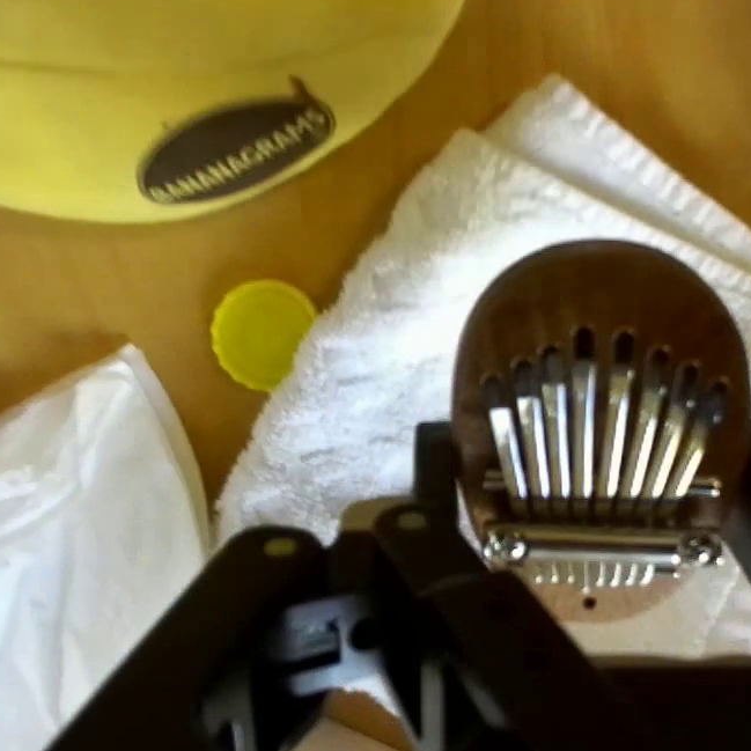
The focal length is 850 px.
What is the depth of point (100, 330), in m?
0.250
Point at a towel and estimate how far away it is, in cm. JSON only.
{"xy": [337, 431], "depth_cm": 23.2}
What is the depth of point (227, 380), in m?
0.252
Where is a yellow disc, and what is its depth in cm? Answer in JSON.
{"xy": [262, 334], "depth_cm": 24.4}
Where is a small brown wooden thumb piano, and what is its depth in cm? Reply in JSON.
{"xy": [605, 293], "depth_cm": 14.4}
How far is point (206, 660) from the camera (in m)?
0.094
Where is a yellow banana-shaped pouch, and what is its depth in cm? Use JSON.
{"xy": [72, 83], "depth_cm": 19.2}
